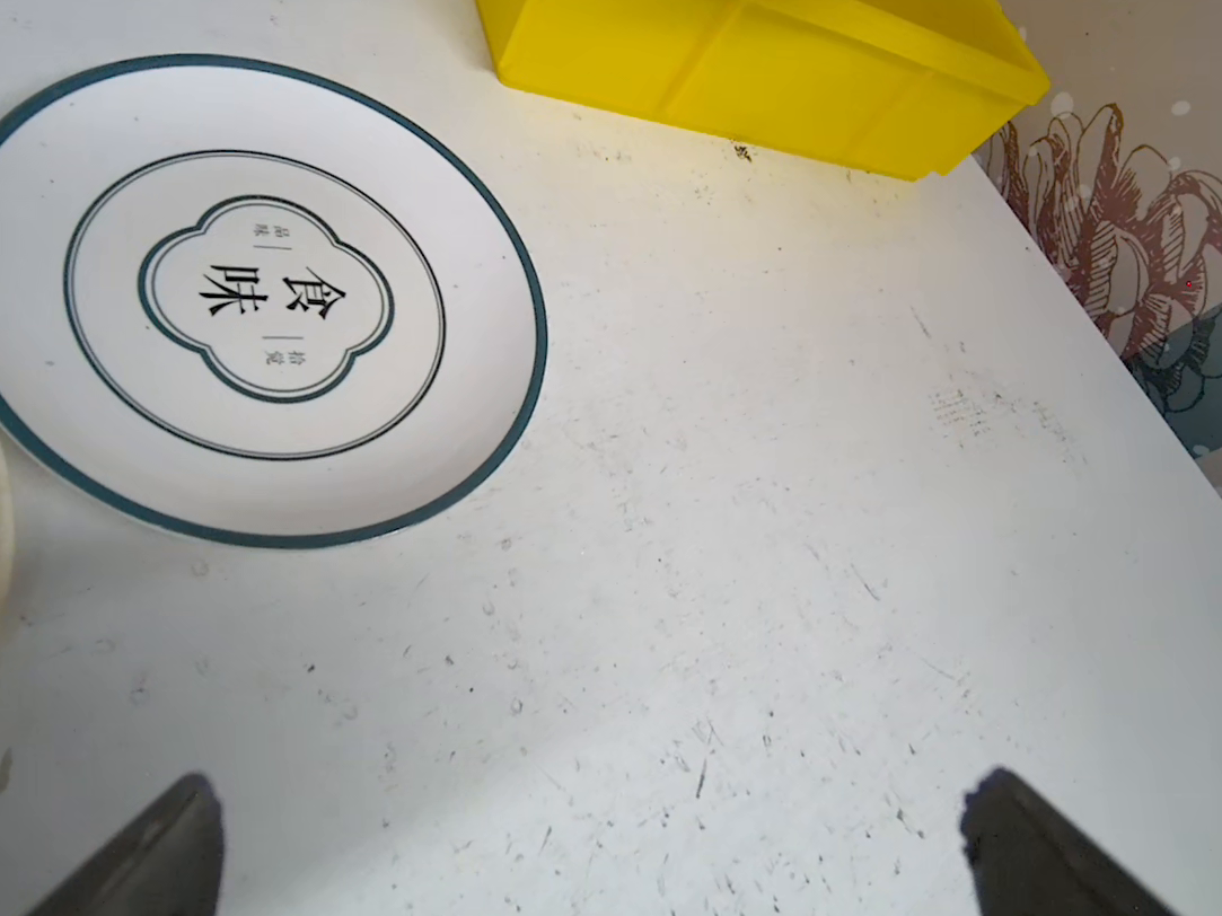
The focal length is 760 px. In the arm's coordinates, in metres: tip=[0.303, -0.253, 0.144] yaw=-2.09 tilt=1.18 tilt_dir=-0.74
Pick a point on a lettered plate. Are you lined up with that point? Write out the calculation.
Lettered plate: at (238, 280)
Where the gripper would land if it went straight down: (336, 908)
Error right in the image ≈ -0.065 m
Error up in the image ≈ 0.163 m
Image right, in the arm's axes = (cos(yaw), sin(yaw)) = (cos(-2.09), sin(-2.09)) = (-0.496, -0.868)
Image up, in the arm's axes = (-sin(yaw), cos(yaw)) = (0.868, -0.496)
Move = error right × image right + error up × image up = -0.065 × (-0.496, -0.868) + 0.163 × (0.868, -0.496) = (0.174, -0.024) m
New position = tip + move = (0.303, -0.253) + (0.174, -0.024) = (0.477, -0.277) m
Distance to move = √(0.174² + (-0.024)²) = 0.176 m
Lined up (within 0.02 m)? 0.176 ≥ 0.02, so no
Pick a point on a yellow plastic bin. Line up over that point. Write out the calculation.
Yellow plastic bin: at (833, 44)
Where the gripper would land if it went straight down: (336, 908)
Error right in the image ≈ 0.172 m
Error up in the image ≈ 0.358 m
Image right, in the arm's axes = (cos(yaw), sin(yaw)) = (cos(-2.09), sin(-2.09)) = (-0.496, -0.868)
Image up, in the arm's axes = (-sin(yaw), cos(yaw)) = (0.868, -0.496)
Move = error right × image right + error up × image up = 0.172 × (-0.496, -0.868) + 0.358 × (0.868, -0.496) = (0.225, -0.327) m
New position = tip + move = (0.303, -0.253) + (0.225, -0.327) = (0.528, -0.580) m
Distance to move = √(0.225² + (-0.327)²) = 0.397 m
Lined up to begin with (within 0.02 m)? 0.397 ≥ 0.02, so no
